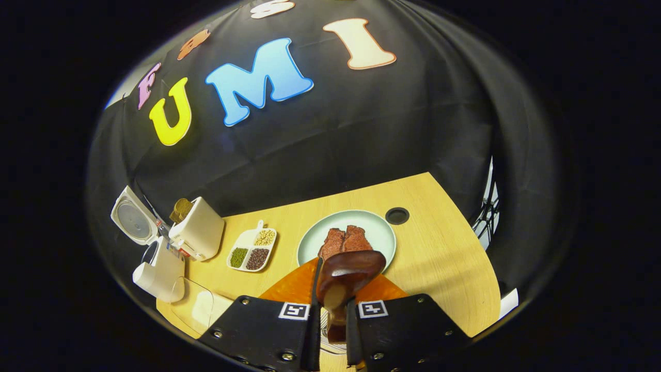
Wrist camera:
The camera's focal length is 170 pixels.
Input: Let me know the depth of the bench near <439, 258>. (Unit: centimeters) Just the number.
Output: 23.3
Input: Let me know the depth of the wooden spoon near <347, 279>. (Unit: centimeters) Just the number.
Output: 6.5
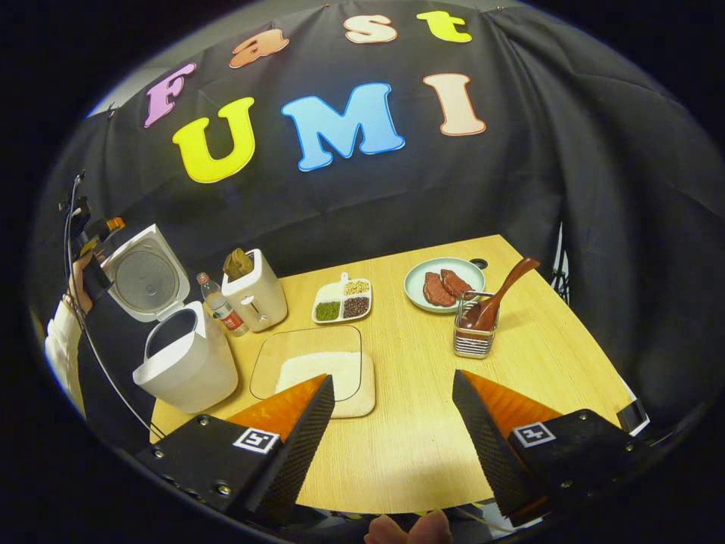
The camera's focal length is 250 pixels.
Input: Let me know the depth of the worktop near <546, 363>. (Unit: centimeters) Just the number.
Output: 33.2
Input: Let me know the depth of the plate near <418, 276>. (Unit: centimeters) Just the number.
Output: 63.5
